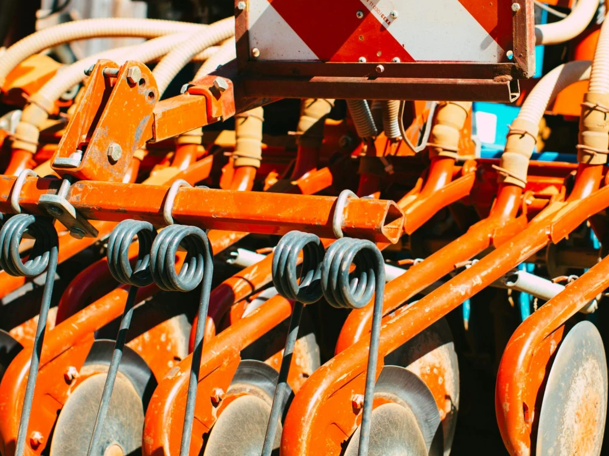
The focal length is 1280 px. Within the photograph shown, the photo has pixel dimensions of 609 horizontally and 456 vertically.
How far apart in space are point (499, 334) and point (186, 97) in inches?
34.8

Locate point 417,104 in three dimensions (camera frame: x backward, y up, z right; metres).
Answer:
(-2.61, 0.25, 0.23)

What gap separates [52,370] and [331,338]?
22.7 inches

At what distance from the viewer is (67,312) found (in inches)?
97.8

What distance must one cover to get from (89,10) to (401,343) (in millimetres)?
6400

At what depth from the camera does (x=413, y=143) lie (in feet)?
8.41

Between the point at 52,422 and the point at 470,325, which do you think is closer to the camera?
the point at 52,422

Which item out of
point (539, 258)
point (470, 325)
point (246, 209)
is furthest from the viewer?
point (470, 325)

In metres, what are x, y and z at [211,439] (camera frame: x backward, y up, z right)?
(-2.00, -0.32, -0.14)

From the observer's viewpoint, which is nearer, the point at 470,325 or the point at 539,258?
the point at 539,258

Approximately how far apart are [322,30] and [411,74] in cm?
18

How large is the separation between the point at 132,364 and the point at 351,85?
2.06 ft

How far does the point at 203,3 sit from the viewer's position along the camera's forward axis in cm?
334

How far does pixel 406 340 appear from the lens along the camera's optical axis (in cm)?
193

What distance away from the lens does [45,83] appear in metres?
2.97

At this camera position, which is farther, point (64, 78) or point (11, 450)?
point (64, 78)

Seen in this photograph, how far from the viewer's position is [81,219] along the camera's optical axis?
204 centimetres

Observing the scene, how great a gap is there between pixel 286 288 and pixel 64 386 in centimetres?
66

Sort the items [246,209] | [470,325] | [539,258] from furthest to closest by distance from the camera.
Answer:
1. [470,325]
2. [539,258]
3. [246,209]

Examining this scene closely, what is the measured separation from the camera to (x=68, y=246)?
8.03ft

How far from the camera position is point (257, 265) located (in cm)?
234

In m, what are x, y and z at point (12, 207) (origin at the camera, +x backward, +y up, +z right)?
(-2.10, 0.03, -0.46)

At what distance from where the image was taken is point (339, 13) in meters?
2.20
